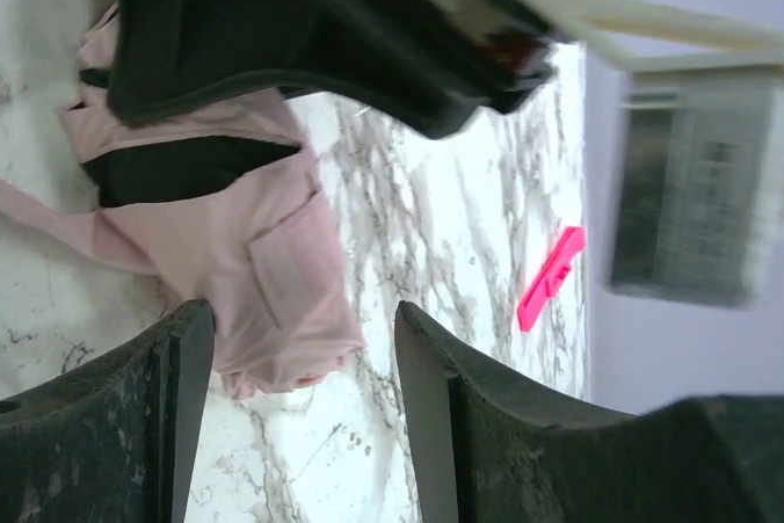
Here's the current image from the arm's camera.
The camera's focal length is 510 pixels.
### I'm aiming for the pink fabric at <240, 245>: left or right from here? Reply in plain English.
With the gripper as reference, the pink fabric at <240, 245> sits to the left.

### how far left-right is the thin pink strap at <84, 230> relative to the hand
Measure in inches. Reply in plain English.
Seen from the wrist camera, the thin pink strap at <84, 230> is offset from the fingertips by 3.0 in to the left.

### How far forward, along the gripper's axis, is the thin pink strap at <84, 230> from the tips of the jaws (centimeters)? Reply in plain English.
The thin pink strap at <84, 230> lies ahead of the gripper tips, along the gripper axis, by 3.2 cm.

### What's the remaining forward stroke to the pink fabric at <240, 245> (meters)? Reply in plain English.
Along the gripper's pointing direction, the pink fabric at <240, 245> lies ahead of the fingertips by 0.015 m.

